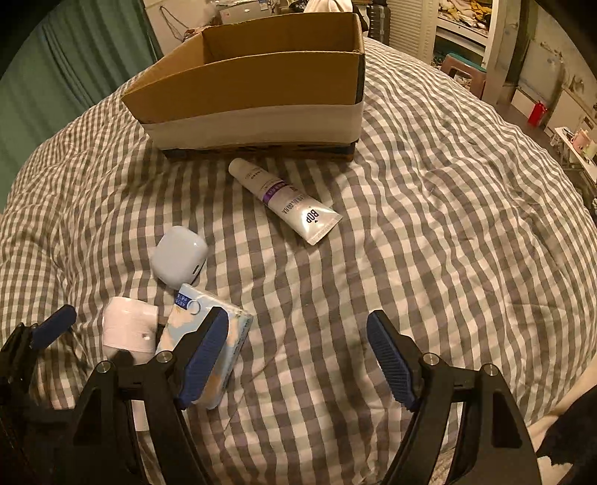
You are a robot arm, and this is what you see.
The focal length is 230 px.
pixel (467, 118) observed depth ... 204mm.
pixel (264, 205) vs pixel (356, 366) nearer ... Pixel (356, 366).
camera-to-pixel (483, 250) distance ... 150mm.
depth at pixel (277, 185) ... 181mm.
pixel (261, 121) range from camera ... 167mm.
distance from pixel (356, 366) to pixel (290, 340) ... 49mm.
